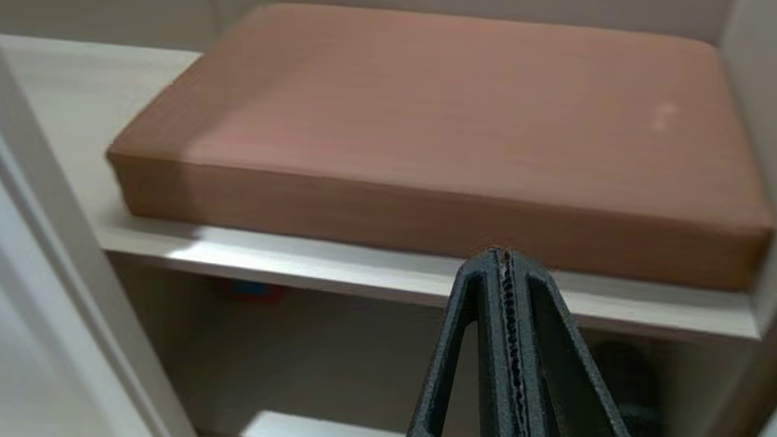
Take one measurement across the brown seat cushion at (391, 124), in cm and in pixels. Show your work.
Actual size ≈ 64.0 cm
Edges: (158, 96), (756, 170)
Apparent size = √((756 − 158)² + (170 − 96)²) = 603 px
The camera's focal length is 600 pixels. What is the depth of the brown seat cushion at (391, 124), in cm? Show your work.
Distance = focal length × actual size ÷ apparent size = 600 × 64.0 ÷ 603 = 63.7 cm
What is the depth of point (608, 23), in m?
0.834
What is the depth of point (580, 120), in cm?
64.7
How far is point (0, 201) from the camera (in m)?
0.478
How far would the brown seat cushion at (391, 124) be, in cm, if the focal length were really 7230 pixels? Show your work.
Distance = focal length × actual size ÷ apparent size = 7230 × 64.0 ÷ 603 = 767.4 cm
